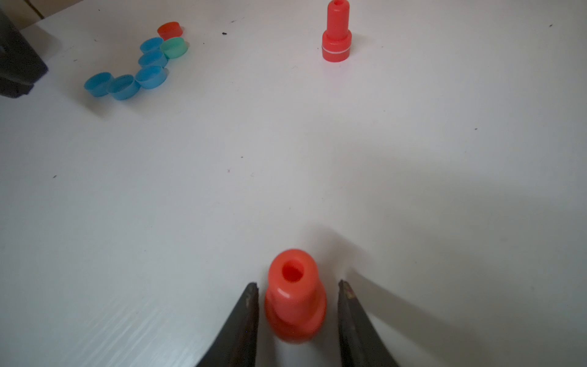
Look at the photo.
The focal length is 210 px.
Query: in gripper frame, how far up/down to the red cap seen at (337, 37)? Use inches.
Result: Move 4.4in up.
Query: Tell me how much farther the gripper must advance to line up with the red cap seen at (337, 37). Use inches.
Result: Around 5.9in to go.
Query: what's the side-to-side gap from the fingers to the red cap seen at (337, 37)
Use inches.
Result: About 1.3in to the right, I think.
